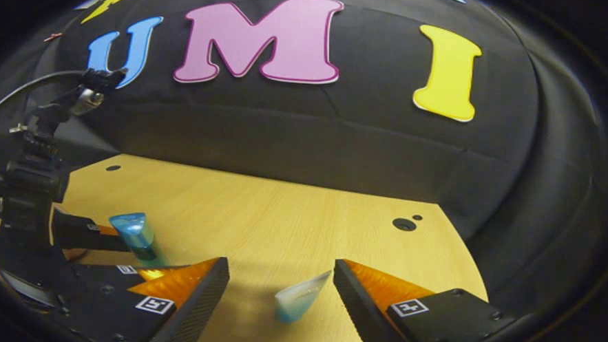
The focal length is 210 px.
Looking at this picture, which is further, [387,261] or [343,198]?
[343,198]

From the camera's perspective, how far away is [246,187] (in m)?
0.462

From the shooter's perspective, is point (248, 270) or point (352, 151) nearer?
point (248, 270)

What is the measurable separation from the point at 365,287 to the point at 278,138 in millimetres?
421

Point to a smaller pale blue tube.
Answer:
(299, 296)

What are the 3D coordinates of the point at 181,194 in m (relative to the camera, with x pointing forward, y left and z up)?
(0.393, 0.264, -0.052)

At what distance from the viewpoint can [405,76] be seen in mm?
350

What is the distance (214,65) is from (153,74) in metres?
0.206

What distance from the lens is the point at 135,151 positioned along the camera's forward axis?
547 millimetres

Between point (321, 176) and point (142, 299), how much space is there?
48.2 centimetres

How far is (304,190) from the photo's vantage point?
48.9 cm

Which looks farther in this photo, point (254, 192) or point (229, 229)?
point (254, 192)

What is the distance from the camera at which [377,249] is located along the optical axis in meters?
0.318

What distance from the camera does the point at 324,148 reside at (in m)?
0.475

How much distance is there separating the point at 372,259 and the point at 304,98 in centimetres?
36.8

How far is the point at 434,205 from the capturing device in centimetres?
50.7

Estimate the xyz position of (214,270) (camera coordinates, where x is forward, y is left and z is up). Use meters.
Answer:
(0.112, 0.058, -0.073)

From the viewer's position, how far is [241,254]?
26.8 centimetres
